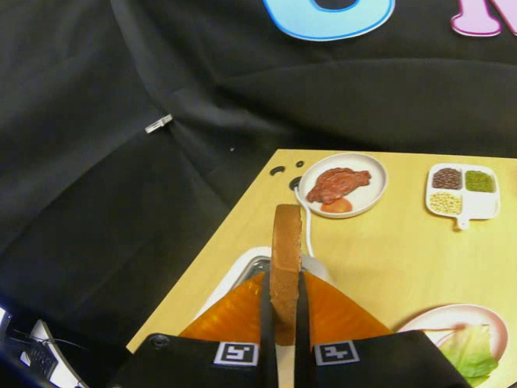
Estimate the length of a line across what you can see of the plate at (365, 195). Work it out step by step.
Actual size ≈ 21.1 cm
Edge pixels: (298, 185), (385, 185)
Size in pixels = 385 - 298 = 87 px
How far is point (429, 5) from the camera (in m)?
0.361
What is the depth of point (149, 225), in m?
0.795
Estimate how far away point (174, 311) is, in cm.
42.7
